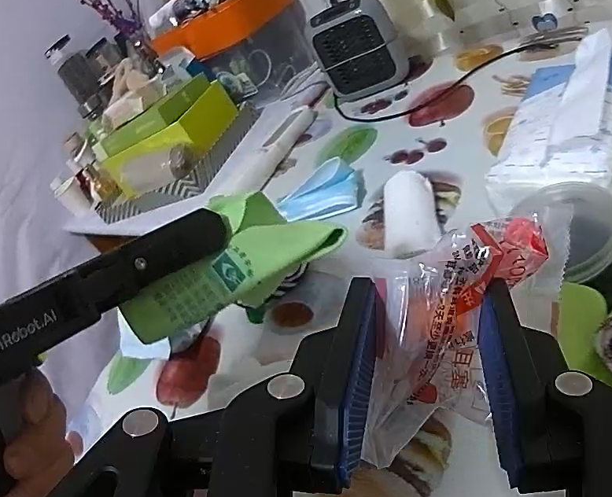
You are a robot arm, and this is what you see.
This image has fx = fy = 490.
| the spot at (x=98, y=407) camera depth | 473 millimetres |
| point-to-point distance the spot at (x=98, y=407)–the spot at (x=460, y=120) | 495 millimetres |
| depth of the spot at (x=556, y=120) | 256 millimetres |
